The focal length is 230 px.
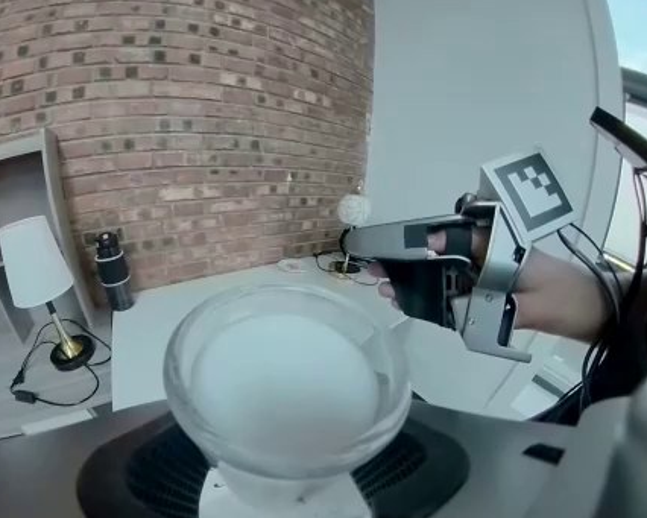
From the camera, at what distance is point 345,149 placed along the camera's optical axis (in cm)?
116.5

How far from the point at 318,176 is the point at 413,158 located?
501mm

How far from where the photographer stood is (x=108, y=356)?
0.398 metres

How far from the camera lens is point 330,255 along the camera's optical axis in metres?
1.265

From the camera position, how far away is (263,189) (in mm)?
912

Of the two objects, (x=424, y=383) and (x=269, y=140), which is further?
(x=424, y=383)

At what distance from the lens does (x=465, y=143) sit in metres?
0.950

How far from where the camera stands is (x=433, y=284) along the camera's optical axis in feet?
0.699

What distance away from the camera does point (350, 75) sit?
1.030m

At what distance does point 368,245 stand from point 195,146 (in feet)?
2.494

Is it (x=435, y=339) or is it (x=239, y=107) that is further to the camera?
(x=435, y=339)

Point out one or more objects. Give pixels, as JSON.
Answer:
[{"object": "close cup", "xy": [289, 382]}]

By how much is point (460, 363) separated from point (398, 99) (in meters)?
1.373

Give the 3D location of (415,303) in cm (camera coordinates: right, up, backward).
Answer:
(9.0, -4.1, -22.0)

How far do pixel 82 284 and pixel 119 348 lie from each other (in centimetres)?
28.0

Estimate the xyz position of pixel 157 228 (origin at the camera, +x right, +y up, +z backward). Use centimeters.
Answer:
(-56.5, 11.8, -66.0)

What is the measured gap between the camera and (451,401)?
1063 millimetres

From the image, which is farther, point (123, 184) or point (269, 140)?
point (269, 140)
